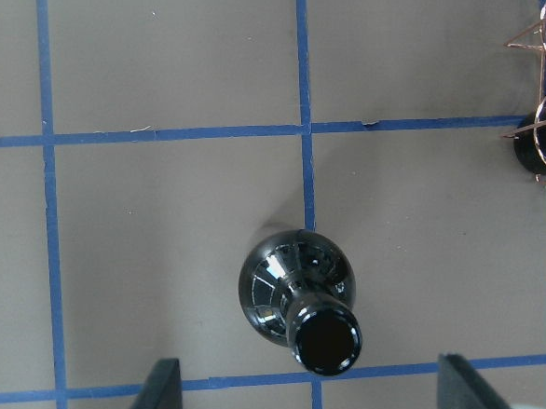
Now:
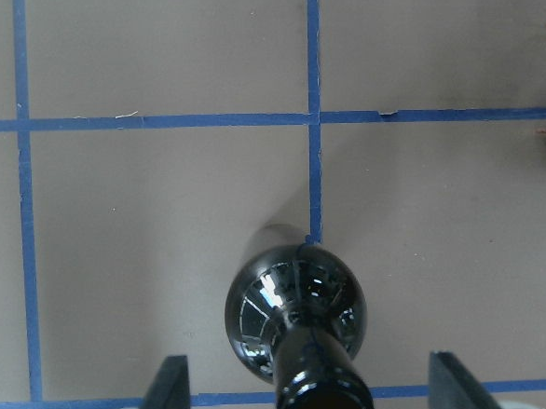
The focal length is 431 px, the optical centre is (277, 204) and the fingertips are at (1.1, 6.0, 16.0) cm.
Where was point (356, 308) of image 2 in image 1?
[347, 284]
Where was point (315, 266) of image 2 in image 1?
[312, 247]
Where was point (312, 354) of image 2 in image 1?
[311, 297]
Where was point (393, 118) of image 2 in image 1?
[375, 128]
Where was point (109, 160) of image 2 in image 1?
[125, 170]
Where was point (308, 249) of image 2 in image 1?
[306, 233]
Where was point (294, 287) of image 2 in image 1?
[295, 261]
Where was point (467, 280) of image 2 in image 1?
[445, 269]
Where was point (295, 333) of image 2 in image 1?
[300, 296]
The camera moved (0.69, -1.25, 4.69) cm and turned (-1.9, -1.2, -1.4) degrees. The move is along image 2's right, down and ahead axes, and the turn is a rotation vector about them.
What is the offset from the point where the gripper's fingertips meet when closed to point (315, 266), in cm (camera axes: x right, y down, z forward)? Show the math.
Same point in image 1: (312, 247)
Lens distortion: small
Corrected for the turn = (312, 247) rotated by (1.9, 1.2, 1.4) degrees = (320, 234)
Parallax in y = 234 - 266 = -32 px
Pixels from centre = 234 - 204 = 30 px
Depth = (focal length · move down - pixels from centre · move ahead) / parallax = (431 · (-1.25) - 30 · 4.69) / (-32) = (-538.75 - 140.7) / (-32) = -679.45 / (-32) = 21.2 cm
Right of the camera = (x - centre x) · depth / focal length = (315 - 277) · 21.2 / 431 = 1.9 cm
Down from the camera = (y - centre y) · depth / focal length = (266 - 204) · 21.2 / 431 = 3.0 cm
Offset = (right, down, depth) - fingertips = (1.9, 3.0, 21.2) - (1.1, 6.0, 16.0) = (0.8, -3.0, 5.2) cm
Between the fingers? no
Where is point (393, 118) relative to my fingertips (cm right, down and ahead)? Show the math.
Same point in image 1: (375, 128)
Lens distortion: small
Corrected for the turn = (375, 128) rotated by (1.9, 1.2, 1.4) degrees = (387, 115)
Parallax in x = 387 - 393 = -6 px, too small to triangulate
Depth ≈ 36.4 cm
Right of the camera = (x - centre x) · depth / focal length = (393 - 277) · 36.4 / 431 = 9.8 cm
Down from the camera = (y - centre y) · depth / focal length = (118 - 204) · 36.4 / 431 = -7.3 cm
Offset = (right, down, depth) - fingertips = (9.8, -7.3, 36.4) - (1.1, 6.0, 16.0) = (8.7, -13.3, 20.4) cm
Between the fingers? no
